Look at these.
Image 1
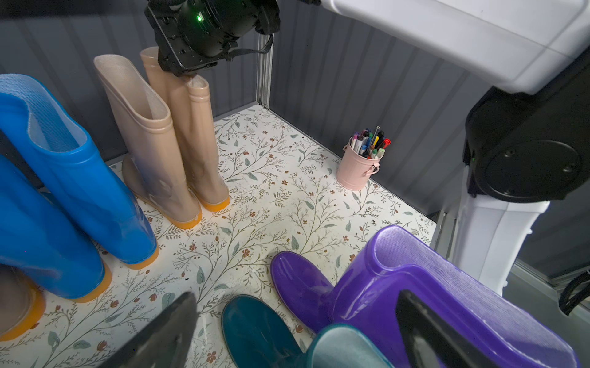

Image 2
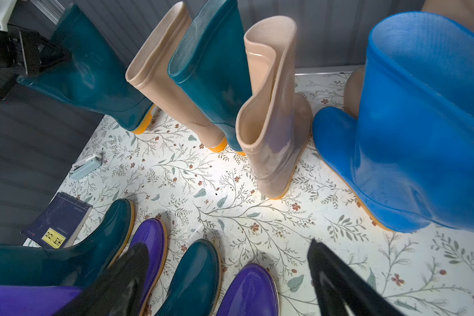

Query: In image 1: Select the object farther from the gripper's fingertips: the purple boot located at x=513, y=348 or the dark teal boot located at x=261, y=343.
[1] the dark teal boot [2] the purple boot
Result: [1]
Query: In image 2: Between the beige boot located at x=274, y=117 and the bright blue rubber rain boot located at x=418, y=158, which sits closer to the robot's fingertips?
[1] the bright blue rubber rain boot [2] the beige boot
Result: [2]
